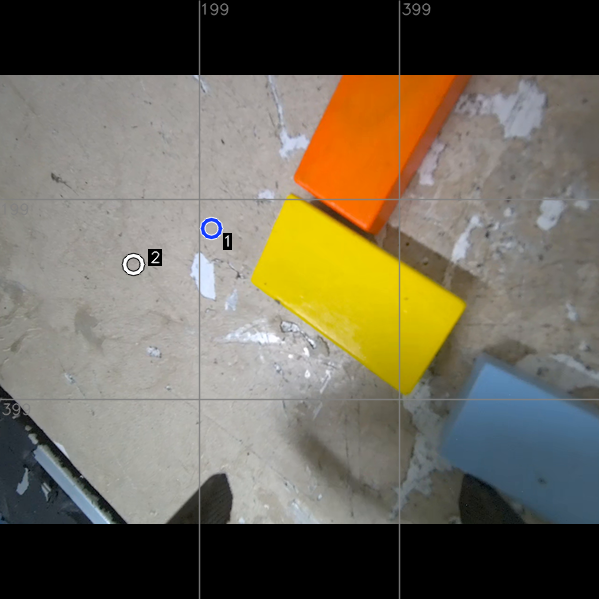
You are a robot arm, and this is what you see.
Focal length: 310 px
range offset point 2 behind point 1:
2.0 cm
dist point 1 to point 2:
4.5 cm
